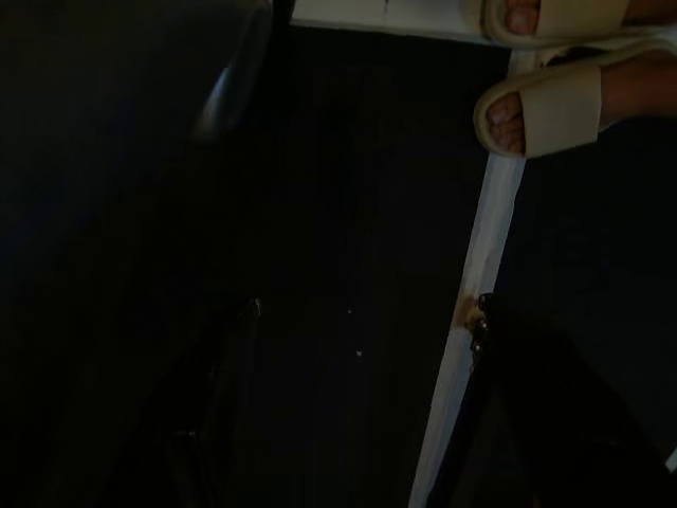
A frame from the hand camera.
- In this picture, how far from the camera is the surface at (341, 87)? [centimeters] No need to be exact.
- roughly 56 centimeters
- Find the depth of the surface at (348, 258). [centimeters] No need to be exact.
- roughly 62 centimeters
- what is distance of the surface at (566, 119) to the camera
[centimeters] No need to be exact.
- roughly 50 centimeters
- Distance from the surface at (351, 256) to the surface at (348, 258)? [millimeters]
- roughly 6 millimeters
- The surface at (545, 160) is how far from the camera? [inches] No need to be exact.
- roughly 22 inches
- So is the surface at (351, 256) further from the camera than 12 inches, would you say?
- yep
